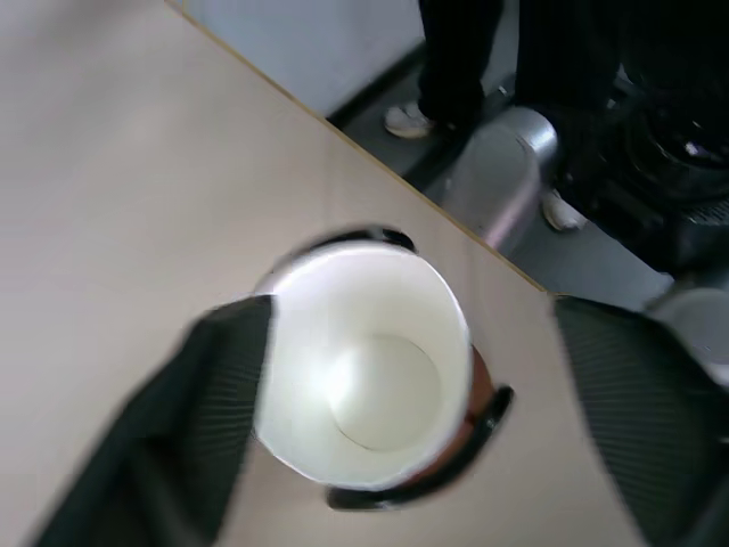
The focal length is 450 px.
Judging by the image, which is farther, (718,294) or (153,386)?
(718,294)

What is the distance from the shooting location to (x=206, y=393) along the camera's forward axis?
0.067 m

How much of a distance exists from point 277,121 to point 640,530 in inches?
12.53

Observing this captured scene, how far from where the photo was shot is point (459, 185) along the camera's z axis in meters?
0.486

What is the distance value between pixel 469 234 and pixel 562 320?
0.188m

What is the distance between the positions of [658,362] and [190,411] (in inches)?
2.82

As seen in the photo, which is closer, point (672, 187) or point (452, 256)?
point (452, 256)

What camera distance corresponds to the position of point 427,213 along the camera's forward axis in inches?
11.37

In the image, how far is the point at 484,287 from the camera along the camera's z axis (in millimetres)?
268

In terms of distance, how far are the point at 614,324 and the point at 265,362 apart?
0.228ft

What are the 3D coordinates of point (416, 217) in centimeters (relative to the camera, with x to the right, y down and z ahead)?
(3.3, -3.8, 28.9)

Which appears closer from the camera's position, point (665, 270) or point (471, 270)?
point (471, 270)

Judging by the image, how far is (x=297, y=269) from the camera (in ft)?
0.539

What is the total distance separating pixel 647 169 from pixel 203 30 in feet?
1.260

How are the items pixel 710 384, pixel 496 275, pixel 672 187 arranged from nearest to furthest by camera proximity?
pixel 710 384 < pixel 496 275 < pixel 672 187

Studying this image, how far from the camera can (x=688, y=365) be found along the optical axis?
0.068 m

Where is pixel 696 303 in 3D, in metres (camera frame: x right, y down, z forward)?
(0.276, 0.024, 0.369)

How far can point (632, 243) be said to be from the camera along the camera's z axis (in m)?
0.404

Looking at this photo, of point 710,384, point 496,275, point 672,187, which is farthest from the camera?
point 672,187

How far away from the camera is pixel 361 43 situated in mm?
950

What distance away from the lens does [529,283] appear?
265mm

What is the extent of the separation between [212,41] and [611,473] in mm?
403

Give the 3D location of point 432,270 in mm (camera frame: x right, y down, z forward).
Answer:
(24, -2, 163)
